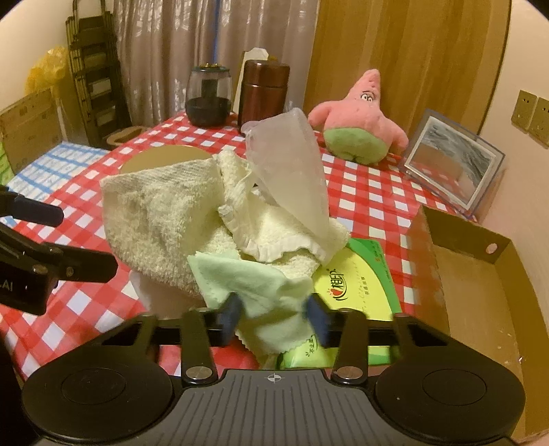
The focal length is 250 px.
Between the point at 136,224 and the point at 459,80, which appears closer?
the point at 136,224

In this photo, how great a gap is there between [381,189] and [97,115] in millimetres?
2273

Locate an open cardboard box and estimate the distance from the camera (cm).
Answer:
[480,274], 32.5 cm

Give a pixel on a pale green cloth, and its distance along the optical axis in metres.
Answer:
(260, 284), 0.146 metres

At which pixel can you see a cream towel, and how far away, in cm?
[161,219], 17.0 cm

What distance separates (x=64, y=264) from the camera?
0.317ft

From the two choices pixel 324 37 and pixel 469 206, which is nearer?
pixel 469 206

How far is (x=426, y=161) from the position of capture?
1.621 feet

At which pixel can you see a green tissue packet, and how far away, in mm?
(357, 284), 193 mm

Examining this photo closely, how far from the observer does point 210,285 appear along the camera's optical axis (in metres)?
0.158

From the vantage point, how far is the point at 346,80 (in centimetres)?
55.7

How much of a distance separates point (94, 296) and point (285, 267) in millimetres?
230

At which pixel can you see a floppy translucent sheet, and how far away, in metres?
(288, 165), 0.173 metres

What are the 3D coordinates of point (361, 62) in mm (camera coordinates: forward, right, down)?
(511, 223, -442)

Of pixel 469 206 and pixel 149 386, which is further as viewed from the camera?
pixel 469 206

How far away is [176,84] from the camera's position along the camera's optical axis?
154.2cm

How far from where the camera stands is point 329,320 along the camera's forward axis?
95 mm

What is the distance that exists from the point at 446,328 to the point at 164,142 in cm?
62.1

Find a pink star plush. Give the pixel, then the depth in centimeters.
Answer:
[360,130], 48.9 centimeters

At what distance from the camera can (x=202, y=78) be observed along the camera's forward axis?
0.542 meters

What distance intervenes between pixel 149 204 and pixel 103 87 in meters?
2.308

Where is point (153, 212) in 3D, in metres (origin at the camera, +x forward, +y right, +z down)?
(0.172, -0.087, -0.018)

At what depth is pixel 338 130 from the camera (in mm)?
513
